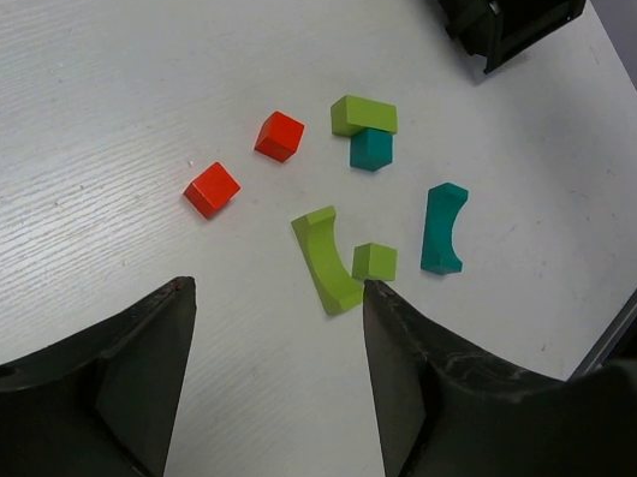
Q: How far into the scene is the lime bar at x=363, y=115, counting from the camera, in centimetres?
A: The lime bar at x=363, y=115 sits about 38.2 centimetres away.
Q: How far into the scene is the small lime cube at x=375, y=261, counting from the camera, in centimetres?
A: The small lime cube at x=375, y=261 sits about 36.3 centimetres away.
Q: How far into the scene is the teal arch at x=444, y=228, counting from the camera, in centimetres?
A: The teal arch at x=444, y=228 sits about 42.2 centimetres away.
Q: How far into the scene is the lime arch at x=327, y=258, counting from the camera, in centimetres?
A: The lime arch at x=327, y=258 sits about 35.8 centimetres away.
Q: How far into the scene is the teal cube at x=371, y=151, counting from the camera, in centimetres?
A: The teal cube at x=371, y=151 sits about 37.9 centimetres away.
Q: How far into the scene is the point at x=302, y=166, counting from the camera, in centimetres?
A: The point at x=302, y=166 sits about 37.4 centimetres away.
